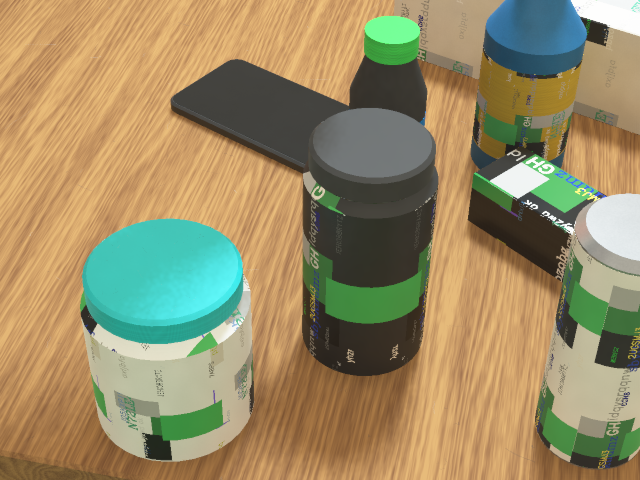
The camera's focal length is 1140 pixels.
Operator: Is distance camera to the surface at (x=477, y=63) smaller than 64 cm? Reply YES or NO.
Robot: NO
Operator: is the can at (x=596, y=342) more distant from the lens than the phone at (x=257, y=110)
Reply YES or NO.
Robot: NO
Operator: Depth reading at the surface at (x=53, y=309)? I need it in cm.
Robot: Depth: 62.9 cm.
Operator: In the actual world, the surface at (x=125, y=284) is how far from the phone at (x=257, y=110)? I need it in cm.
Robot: About 28.5 cm apart.
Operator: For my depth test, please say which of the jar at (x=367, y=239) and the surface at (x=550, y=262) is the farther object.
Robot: The surface at (x=550, y=262) is the more distant one.
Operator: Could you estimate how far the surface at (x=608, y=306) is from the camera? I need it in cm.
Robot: I'd estimate 47.9 cm.
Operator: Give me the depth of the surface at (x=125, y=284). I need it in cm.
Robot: The depth is 50.5 cm.
